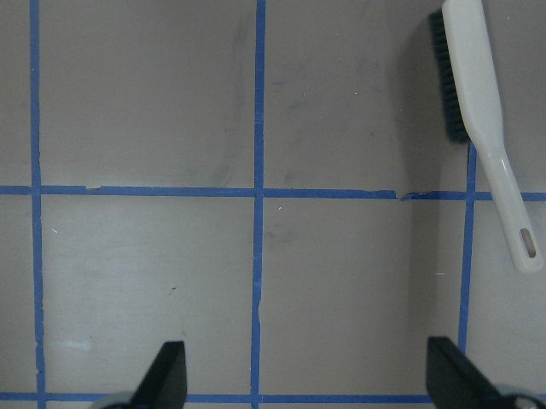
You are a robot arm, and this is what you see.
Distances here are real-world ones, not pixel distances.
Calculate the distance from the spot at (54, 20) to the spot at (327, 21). 292mm
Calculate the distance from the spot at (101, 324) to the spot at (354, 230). 305mm
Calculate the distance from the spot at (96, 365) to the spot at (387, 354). 334mm
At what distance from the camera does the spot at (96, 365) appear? 449mm
